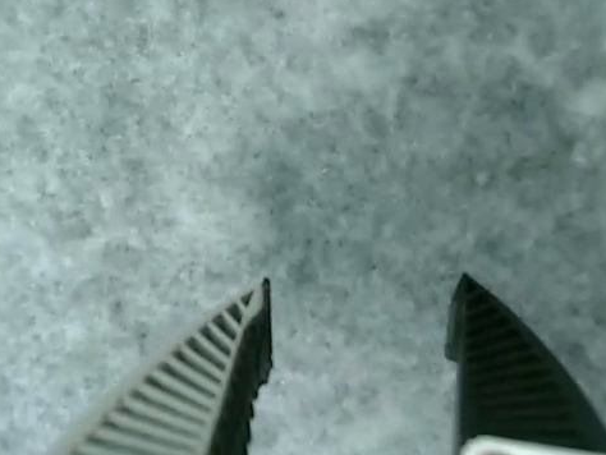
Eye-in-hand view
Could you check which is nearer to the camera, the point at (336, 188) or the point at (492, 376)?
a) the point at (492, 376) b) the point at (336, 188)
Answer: a
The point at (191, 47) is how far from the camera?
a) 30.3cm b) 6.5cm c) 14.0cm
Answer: c
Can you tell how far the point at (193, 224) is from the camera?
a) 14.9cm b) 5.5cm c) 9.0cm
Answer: a
